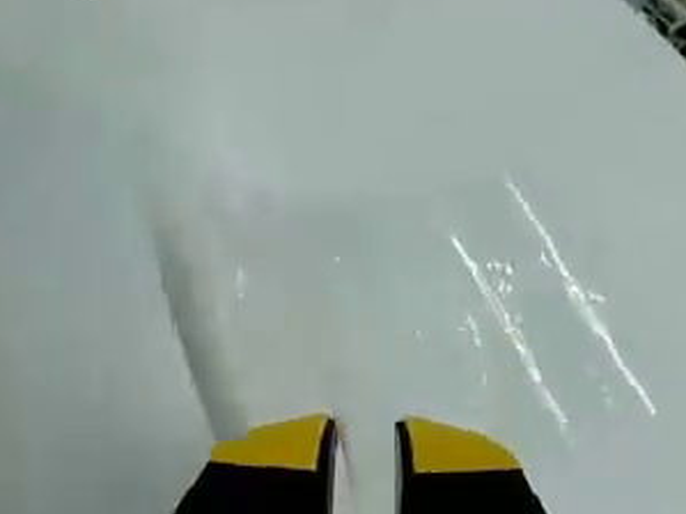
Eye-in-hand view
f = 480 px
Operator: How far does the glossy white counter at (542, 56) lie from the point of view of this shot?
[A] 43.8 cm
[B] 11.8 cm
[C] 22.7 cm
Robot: [A]
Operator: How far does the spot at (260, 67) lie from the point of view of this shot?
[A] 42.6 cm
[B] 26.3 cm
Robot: [B]
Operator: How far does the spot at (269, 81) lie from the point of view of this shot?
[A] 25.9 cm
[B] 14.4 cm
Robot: [A]
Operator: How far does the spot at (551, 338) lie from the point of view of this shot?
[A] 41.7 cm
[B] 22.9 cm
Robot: [B]
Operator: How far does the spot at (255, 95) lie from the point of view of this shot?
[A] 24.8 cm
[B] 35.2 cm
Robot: [A]
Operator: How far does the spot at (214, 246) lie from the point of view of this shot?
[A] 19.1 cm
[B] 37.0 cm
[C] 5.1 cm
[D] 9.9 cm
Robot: [A]
